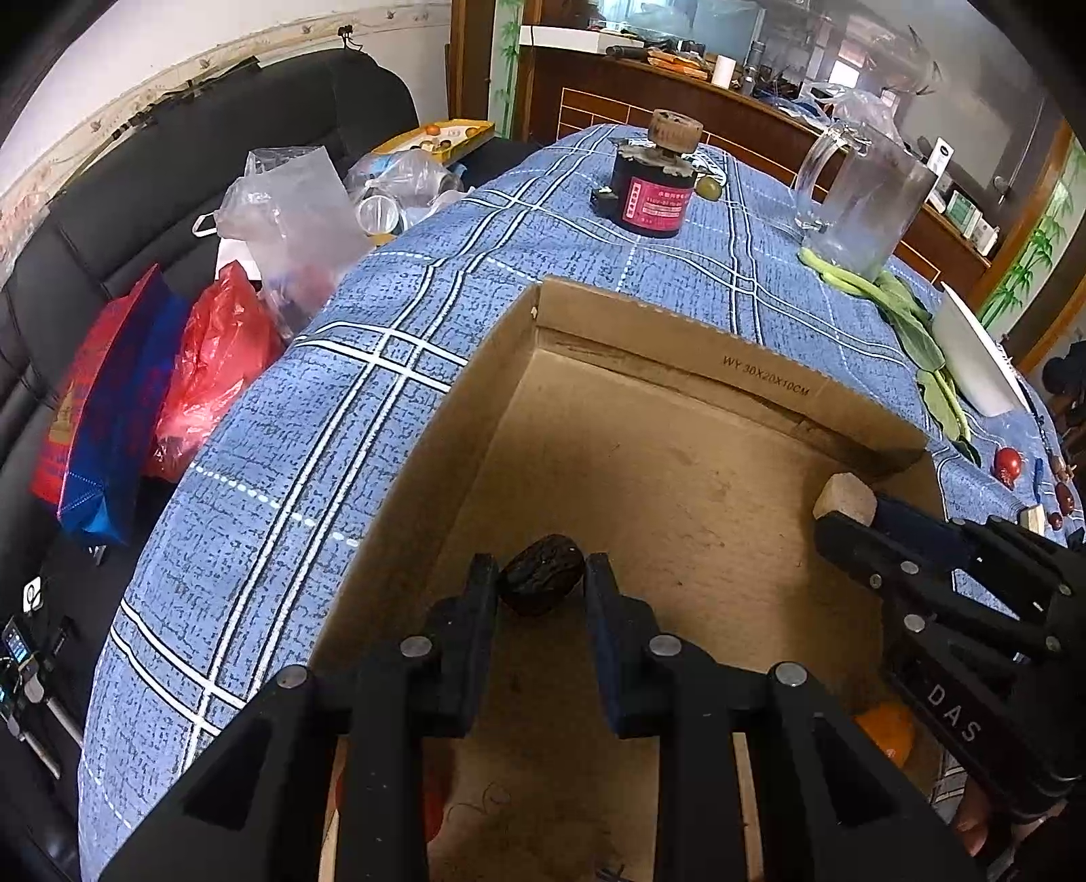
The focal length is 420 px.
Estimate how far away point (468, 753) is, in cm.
10.0
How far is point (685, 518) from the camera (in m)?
0.146
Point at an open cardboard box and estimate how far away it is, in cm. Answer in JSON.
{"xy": [679, 469], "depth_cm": 15.7}
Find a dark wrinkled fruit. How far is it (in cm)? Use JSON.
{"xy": [541, 574], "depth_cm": 11.5}
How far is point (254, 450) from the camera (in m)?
0.135
